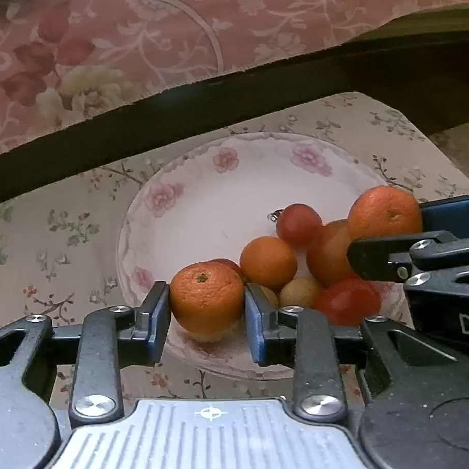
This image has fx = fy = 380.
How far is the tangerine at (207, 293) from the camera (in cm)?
14.9
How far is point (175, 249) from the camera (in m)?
0.26
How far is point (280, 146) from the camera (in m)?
0.29
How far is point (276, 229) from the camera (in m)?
0.24
